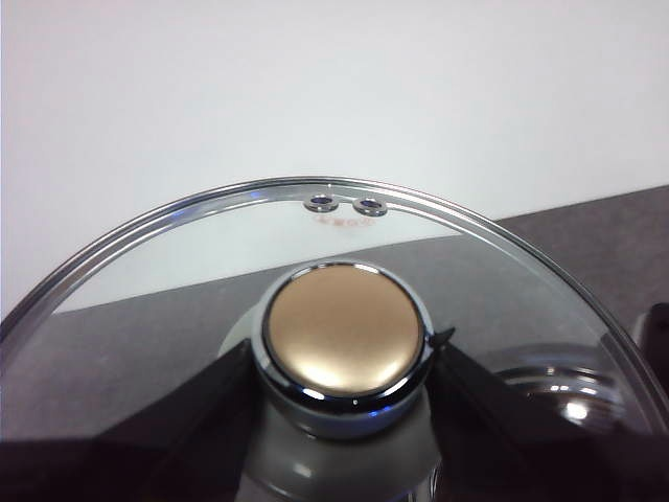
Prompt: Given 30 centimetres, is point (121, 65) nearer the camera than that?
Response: no

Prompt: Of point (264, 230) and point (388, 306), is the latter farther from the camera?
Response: no

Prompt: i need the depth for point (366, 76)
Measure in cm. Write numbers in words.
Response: seventy-three centimetres

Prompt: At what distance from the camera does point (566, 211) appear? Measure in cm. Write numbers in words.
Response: ninety-one centimetres

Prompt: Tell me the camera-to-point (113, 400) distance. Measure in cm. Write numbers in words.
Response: sixty-five centimetres

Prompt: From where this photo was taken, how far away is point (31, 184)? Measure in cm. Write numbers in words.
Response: seventy-two centimetres

